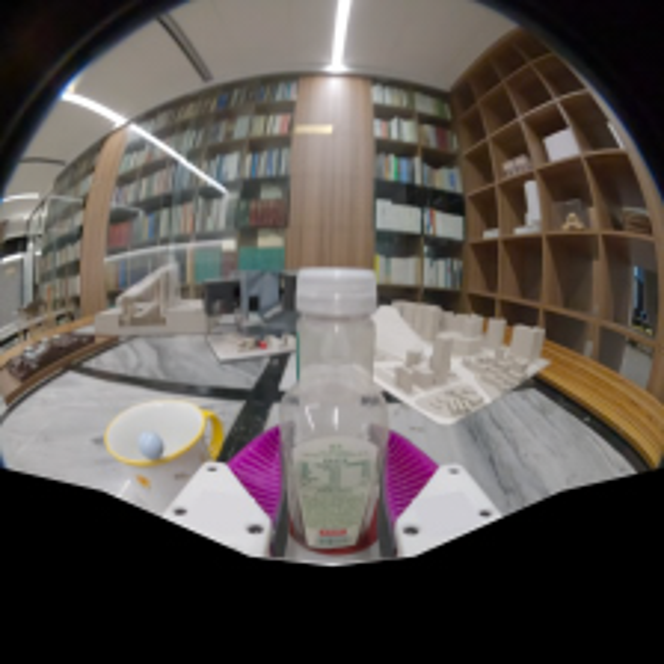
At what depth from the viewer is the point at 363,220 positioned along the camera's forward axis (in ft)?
6.95

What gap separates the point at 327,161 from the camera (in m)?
1.98

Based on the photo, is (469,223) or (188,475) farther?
(469,223)

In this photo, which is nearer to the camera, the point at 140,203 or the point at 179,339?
the point at 179,339

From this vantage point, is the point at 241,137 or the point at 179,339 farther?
the point at 241,137

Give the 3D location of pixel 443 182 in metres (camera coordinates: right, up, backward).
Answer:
(1.097, 1.475, -2.087)

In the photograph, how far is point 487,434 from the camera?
30.7 centimetres

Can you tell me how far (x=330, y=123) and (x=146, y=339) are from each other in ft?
7.90

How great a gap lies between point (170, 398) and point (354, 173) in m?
2.29

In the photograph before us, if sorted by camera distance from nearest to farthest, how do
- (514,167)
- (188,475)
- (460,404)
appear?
1. (188,475)
2. (460,404)
3. (514,167)

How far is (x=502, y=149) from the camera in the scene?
4.799 feet

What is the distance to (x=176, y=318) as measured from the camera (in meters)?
0.79

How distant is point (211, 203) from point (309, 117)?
4.180 feet

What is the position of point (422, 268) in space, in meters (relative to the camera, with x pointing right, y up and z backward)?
(0.834, 0.583, -2.260)

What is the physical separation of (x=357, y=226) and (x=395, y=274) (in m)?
0.55

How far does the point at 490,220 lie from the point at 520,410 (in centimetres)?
252.3

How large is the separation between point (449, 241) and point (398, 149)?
1.12m

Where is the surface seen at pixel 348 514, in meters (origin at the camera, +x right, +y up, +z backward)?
(0.010, -0.115, -0.133)

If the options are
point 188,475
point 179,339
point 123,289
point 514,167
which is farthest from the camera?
point 123,289

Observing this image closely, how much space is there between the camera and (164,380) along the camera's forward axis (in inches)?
17.60

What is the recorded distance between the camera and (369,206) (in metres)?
2.09

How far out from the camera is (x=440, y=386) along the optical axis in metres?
0.47

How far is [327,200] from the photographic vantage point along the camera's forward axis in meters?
2.06
